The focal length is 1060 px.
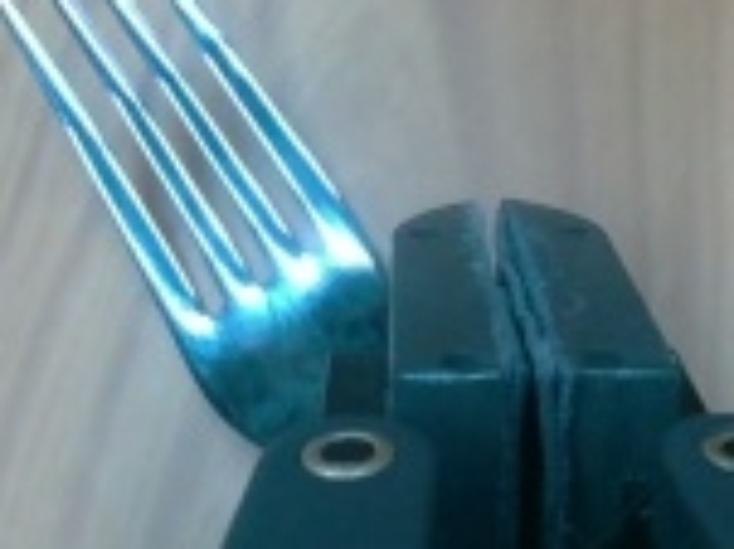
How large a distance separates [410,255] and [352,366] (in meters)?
0.01

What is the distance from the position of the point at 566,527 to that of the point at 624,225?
4.0cm

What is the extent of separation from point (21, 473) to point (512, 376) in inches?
2.52

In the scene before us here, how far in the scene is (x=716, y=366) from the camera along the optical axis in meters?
0.10

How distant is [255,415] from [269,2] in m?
0.06

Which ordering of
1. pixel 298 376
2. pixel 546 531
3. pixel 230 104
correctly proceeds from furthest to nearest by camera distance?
1. pixel 230 104
2. pixel 298 376
3. pixel 546 531

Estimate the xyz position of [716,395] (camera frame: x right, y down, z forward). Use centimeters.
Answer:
(3.5, 1.2, 10.2)

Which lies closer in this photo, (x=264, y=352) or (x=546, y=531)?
(x=546, y=531)

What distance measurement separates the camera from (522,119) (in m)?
0.12

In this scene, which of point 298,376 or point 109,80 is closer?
point 298,376

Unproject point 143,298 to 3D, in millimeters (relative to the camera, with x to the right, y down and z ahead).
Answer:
(-26, 3, 124)

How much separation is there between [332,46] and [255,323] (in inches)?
1.50

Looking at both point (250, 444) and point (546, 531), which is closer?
point (546, 531)

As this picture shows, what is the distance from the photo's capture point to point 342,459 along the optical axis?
7.9cm

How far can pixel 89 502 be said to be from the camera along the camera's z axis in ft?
0.38

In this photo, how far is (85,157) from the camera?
0.13 m

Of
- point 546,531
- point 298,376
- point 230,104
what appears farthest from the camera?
point 230,104

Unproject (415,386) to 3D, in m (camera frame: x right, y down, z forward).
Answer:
(0.004, 0.009, 0.082)

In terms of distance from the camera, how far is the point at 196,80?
0.13 metres

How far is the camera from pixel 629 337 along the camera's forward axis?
8.4cm

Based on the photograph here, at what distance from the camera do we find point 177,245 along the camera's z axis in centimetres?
12.5

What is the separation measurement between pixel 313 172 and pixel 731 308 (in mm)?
49

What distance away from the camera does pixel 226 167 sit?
0.13 metres
